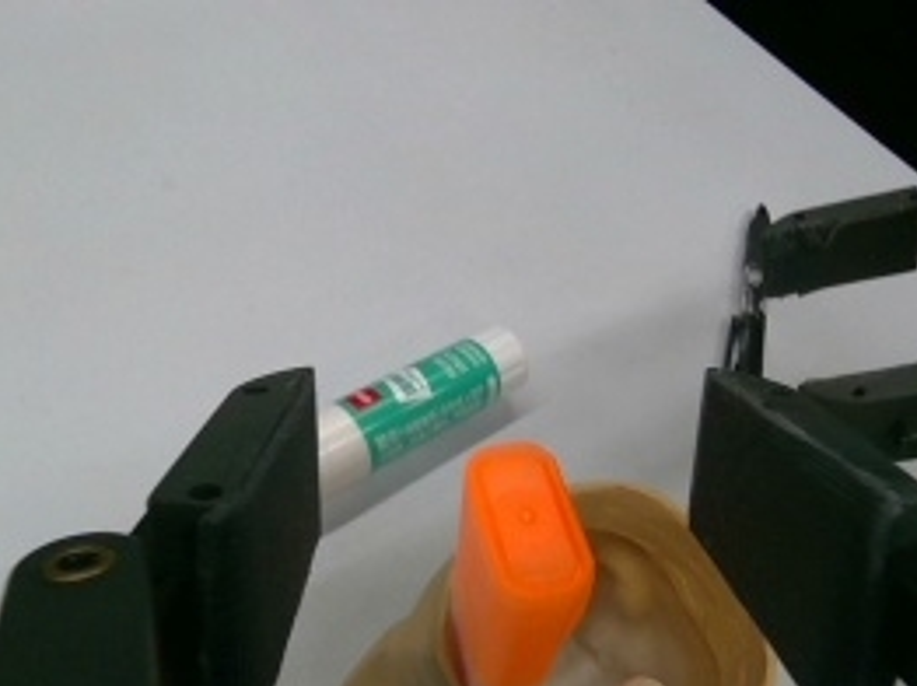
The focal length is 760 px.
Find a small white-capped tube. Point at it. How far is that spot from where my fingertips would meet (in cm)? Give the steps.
Where the fingertips would meet: at (526, 434), depth: about 11.2 cm
Small white-capped tube: at (428, 393), depth: about 24.2 cm
Ahead = object depth - fingertip depth = 24.2 - 11.2 = 13.0 cm
Right of the fingertips: about -1.9 cm
Down from the fingertips: about -1.1 cm
Distance = sqrt(ahead^2 + right^2 + down^2) = sqrt(13.0^2 + (-1.9)^2 + (-1.1)^2) = 13.2 cm
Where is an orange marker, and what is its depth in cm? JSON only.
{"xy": [523, 561], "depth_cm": 9.9}
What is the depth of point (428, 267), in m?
0.310
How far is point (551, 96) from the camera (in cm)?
40.9
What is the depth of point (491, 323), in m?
0.301
